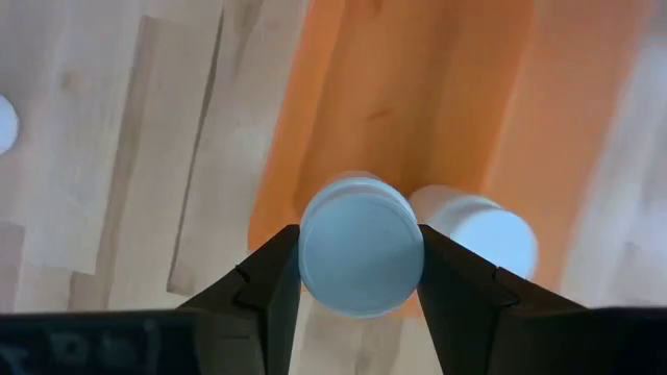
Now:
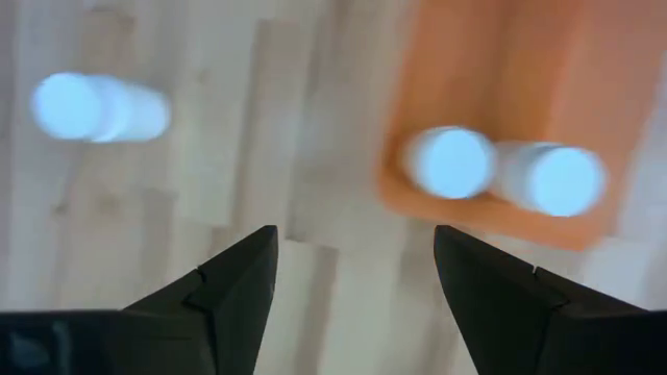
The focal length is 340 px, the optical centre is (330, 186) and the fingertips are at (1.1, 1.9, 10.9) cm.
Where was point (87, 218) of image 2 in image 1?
out of view
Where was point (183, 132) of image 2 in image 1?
[38, 152]
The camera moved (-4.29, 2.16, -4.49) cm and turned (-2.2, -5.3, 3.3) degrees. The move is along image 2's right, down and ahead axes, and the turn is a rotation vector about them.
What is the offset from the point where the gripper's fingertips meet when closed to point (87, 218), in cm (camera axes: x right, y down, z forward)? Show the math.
Same point in image 1: out of view, so can't triangulate
Depth by eye ~ 27.2 cm
Right of the camera ~ -19.8 cm
Down from the camera ~ 2.6 cm
From the fingertips = (right, down, depth) - fingertips = (-19.8, 2.6, 27.2) - (1.1, 1.9, 10.9) = (-20.9, 0.7, 16.3) cm
Would closing now pinch that exact spot? no
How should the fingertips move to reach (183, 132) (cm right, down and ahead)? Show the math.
Same point in image 1: (38, 152)
Lens distortion: small
Corrected for the turn = (38, 152) rotated by (2.2, 5.3, -3.3) degrees = (86, 157)
Parallax in x = 86 - 183 = -97 px
Pixels from centre = 86 - 330 = -244 px
Depth = (focal length * move right - pixels from centre * move ahead) / parallax = (340 * (-4.29) - (-244) * (-4.49)) / (-97) = (-1458.6 - 1095.56) / (-97) = -2554.16 / (-97) = 26.3 cm
Right of the camera = (x - centre x) * depth / focal length = (183 - 330) * 26.3 / 340 = -11.4 cm
Down from the camera = (y - centre y) * depth / focal length = (132 - 186) * 26.3 / 340 = -4.2 cm
From the fingertips = (right, down, depth) - fingertips = (-11.4, -4.2, 26.3) - (1.1, 1.9, 10.9) = (-12.5, -6.1, 15.4) cm
Would closing now pinch that exact spot? no
